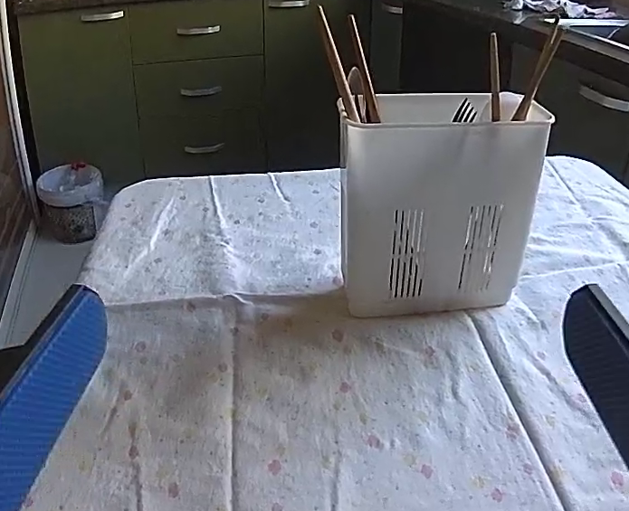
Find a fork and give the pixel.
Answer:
(463,111)

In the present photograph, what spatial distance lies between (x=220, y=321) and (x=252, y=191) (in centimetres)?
22.5

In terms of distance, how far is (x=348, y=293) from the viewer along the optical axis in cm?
41.9

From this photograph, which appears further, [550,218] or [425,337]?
[550,218]

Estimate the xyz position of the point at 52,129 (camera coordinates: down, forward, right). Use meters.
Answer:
(-0.417, 1.830, -0.954)

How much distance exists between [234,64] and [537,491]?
1844mm

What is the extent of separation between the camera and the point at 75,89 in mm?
1772

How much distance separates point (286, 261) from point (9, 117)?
5.146ft

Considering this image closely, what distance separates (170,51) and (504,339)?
1.720 m

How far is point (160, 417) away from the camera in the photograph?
13.47 inches

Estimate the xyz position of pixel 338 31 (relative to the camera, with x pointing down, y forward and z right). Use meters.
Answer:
(-0.813, 1.913, 0.088)

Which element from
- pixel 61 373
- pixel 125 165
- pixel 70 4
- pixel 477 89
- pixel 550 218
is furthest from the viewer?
pixel 125 165

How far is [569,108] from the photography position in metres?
1.010

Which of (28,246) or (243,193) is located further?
(28,246)

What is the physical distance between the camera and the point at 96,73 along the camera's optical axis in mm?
1767

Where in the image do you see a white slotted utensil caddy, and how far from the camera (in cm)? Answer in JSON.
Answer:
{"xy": [443, 211], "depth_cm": 37.6}

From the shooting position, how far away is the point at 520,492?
0.288m

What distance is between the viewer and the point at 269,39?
1871 mm

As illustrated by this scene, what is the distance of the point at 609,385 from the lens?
9.2 centimetres
